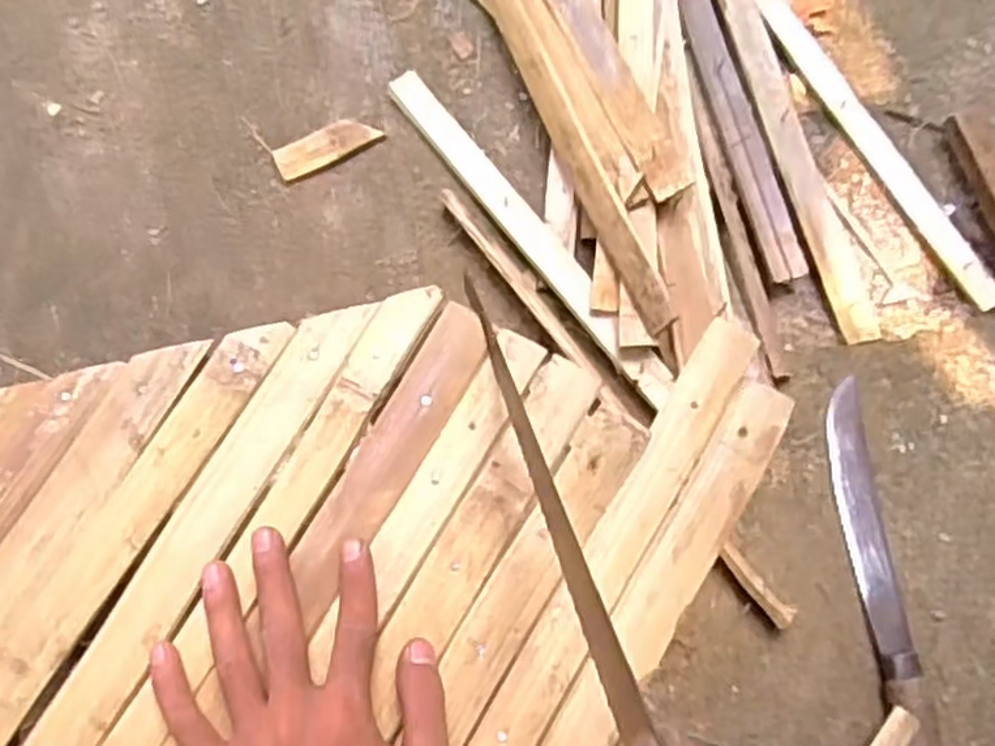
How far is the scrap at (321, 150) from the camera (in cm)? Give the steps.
Edge pixels: (278, 173), (377, 128)
True size ≈ 10.0 cm
Apparent size = √((377 - 278)² + (173 - 128)²) = 109 px
Focal length ≈ 870 px
Distance from the camera = focal length · true size / apparent size = 870 · 10.0 / 109 = 79.8 cm
